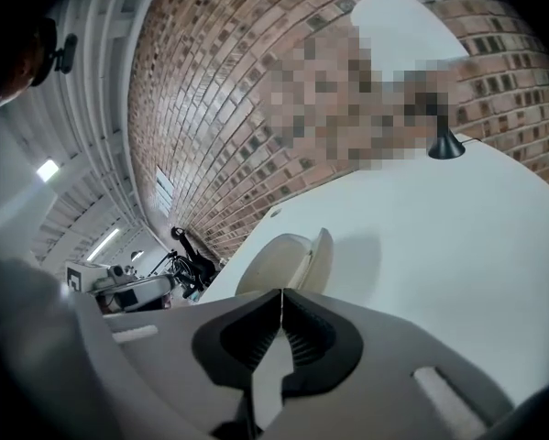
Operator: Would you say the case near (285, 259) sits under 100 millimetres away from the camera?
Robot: No
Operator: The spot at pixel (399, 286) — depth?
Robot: Approximately 109 millimetres.
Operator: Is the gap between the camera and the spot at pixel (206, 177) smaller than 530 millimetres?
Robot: No
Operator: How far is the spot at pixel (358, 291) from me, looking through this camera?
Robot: It's about 139 millimetres away.
